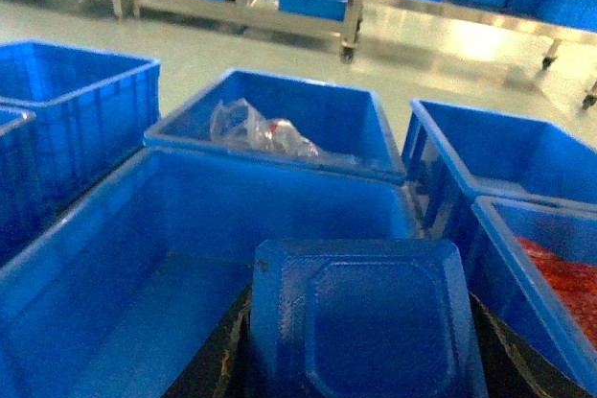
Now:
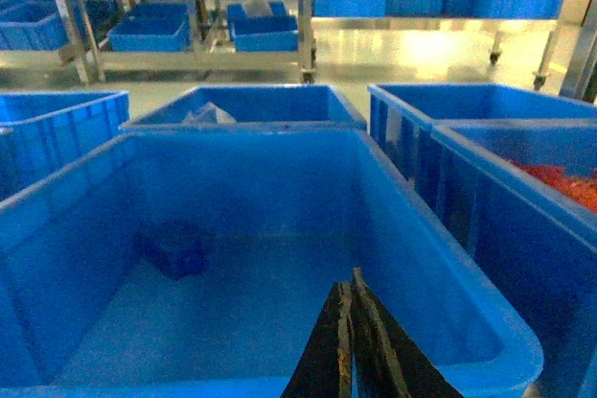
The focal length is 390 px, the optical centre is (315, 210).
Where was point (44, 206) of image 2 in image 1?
[54, 260]
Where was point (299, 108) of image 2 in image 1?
[335, 111]
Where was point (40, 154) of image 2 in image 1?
[61, 136]
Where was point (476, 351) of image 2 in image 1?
out of view
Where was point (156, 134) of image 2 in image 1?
[183, 153]
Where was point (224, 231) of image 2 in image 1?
[237, 257]
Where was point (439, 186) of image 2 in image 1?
[468, 261]
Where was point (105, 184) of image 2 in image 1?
[122, 213]
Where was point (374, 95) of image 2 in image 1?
[415, 115]
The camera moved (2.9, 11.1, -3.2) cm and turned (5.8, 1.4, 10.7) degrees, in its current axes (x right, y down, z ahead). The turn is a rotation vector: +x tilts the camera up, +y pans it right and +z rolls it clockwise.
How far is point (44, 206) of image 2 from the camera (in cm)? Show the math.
Match in image 1: (54, 260)
Lens distortion: small
Corrected for the turn = (54, 260) rotated by (-5.8, -1.4, -10.7) degrees = (51, 353)
Parallax in y = 353 − 206 = 147 px
Pixels from centre = 353 − 210 = 143 px
Depth = (focal length × move down − pixels from centre × move ahead) / parallax = (390 × 11.1 − 143 × (-3.2)) / 147 = (4329 − (-457.6)) / 147 = 4786.6 / 147 = 32.6 cm
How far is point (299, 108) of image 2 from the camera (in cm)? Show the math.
Match in image 1: (335, 111)
Lens distortion: small
Corrected for the turn = (335, 111) rotated by (-5.8, -1.4, -10.7) degrees = (310, 151)
Parallax in y = 151 − 108 = 43 px
Pixels from centre = 151 − 210 = -59 px
Depth = (focal length × move down − pixels from centre × move ahead) / parallax = (390 × 11.1 − (-59) × (-3.2)) / 43 = (4329 − 188.8) / 43 = 4140.2 / 43 = 96.3 cm
